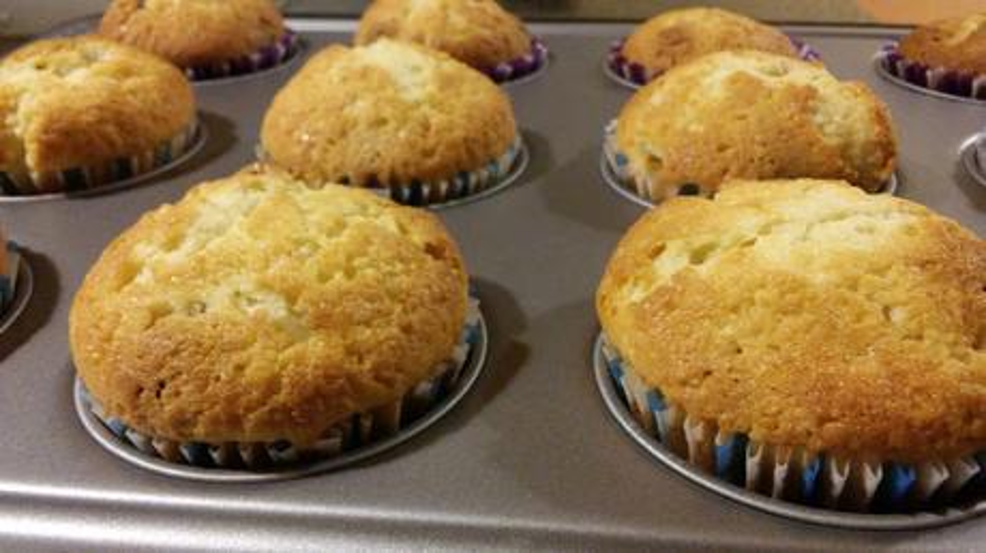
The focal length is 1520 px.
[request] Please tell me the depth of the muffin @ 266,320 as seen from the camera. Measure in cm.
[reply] 27.3 cm.
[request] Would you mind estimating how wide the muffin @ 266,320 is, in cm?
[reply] 7.2 cm.
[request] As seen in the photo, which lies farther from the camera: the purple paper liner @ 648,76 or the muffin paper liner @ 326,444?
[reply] The purple paper liner.
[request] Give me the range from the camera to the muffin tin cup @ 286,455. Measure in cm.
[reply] 26.7 cm.
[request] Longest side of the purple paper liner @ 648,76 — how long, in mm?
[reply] 59 mm.
